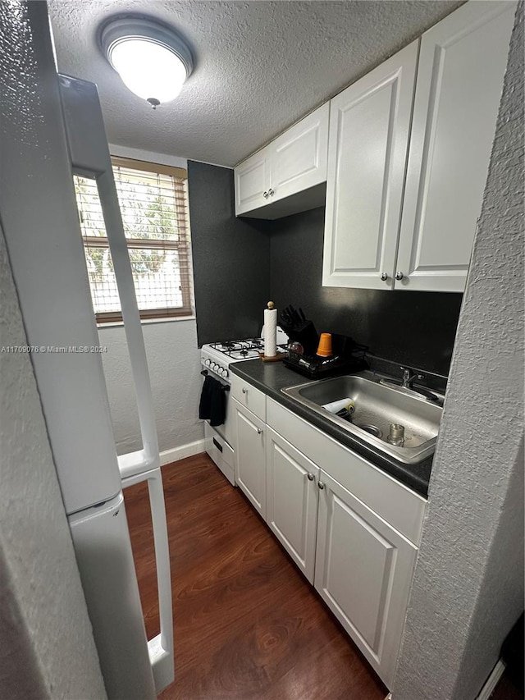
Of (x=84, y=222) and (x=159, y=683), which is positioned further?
(x=84, y=222)

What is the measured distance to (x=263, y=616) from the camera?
4.17 feet

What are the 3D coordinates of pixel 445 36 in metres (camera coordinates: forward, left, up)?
(0.89, -0.58, 0.99)

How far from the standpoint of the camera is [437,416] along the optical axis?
1.22 metres

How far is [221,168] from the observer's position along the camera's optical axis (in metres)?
2.08

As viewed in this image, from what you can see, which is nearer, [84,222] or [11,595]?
[11,595]

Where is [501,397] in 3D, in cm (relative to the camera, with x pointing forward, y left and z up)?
(53, -44, -9)

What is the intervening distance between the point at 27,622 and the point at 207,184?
231 cm

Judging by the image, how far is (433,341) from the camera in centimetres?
136

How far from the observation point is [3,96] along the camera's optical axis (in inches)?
13.1

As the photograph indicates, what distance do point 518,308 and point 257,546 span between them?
1692mm

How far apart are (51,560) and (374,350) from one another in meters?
1.61

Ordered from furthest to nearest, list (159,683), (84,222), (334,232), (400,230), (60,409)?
(84,222), (334,232), (400,230), (159,683), (60,409)

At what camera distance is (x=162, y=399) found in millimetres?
2215

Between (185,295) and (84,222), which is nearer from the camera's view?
(84,222)

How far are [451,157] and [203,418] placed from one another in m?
1.94

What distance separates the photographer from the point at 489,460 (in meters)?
0.56

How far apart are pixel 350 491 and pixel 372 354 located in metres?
0.86

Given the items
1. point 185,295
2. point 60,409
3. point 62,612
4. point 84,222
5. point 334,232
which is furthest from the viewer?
point 185,295

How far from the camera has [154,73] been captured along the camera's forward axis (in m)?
1.05

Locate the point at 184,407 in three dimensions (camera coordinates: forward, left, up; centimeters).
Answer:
(231, 63, -47)

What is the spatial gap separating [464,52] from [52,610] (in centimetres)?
157

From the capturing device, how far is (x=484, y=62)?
828 millimetres
